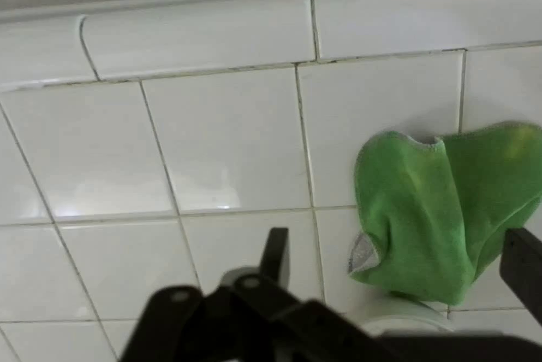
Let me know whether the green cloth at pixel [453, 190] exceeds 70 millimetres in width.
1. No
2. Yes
2.
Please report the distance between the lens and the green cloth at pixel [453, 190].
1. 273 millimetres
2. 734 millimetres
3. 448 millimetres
1.
